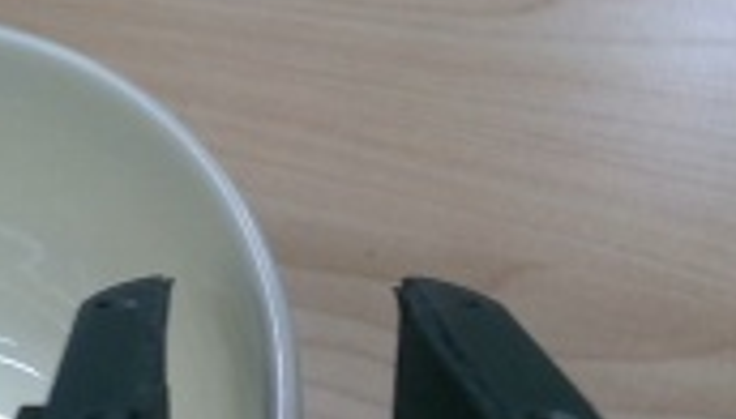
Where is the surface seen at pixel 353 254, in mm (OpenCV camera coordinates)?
(-5, 11, 236)

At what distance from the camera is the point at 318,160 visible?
25.5cm

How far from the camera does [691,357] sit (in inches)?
8.55

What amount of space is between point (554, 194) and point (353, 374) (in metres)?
0.072

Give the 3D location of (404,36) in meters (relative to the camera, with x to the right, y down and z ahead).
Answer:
(0.009, -0.050, 0.285)

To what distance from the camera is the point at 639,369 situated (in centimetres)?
21.5

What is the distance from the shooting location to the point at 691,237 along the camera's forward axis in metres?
0.238

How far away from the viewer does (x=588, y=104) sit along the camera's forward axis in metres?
0.266

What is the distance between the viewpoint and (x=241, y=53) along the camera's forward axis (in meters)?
0.283

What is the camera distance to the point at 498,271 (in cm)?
23.2

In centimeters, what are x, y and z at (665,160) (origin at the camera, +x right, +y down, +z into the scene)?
(7.3, -1.2, 25.3)

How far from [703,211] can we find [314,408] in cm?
10.7

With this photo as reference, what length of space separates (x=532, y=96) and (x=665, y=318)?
75 mm

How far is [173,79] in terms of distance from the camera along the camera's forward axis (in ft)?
0.907

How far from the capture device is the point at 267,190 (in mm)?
249
